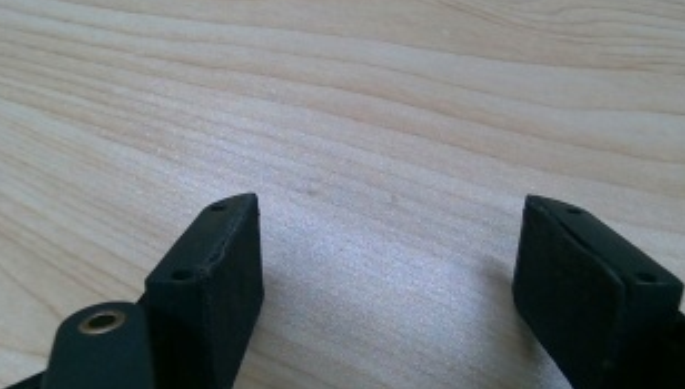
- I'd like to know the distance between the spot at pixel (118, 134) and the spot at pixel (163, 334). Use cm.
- About 8.3 cm, straight-line.
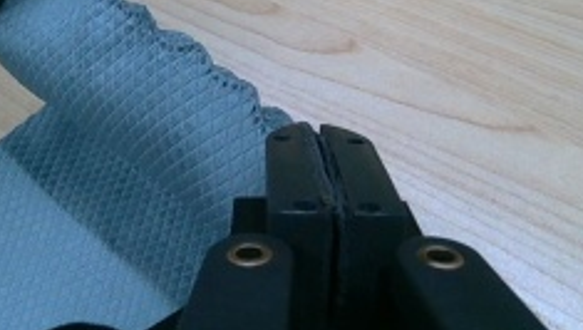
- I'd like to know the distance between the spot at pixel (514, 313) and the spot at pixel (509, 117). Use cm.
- About 12.8 cm, straight-line.
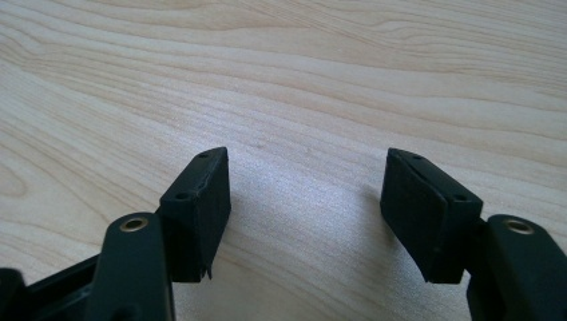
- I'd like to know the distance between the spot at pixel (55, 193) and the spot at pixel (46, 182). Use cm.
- About 0.7 cm, straight-line.
